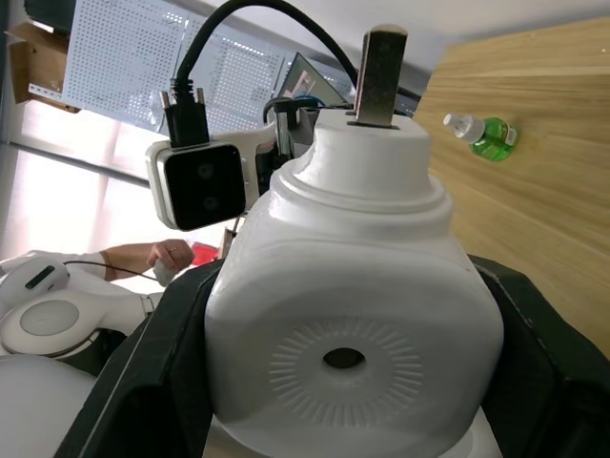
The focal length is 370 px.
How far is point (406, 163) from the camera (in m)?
0.07
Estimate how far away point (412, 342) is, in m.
0.07
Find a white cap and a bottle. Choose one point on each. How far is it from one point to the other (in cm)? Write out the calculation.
White cap: at (469, 128), depth ≈ 41.6 cm
Bottle: at (492, 137), depth ≈ 41.6 cm
Offset across the image ≈ 2.8 cm
Depth offset = 41.6 − 41.6 = 0.0 cm
Straight-line distance = √(offset across the image² + depth offset²) = √(2.8² + 0.0²) = 2.8 cm
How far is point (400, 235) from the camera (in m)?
0.07
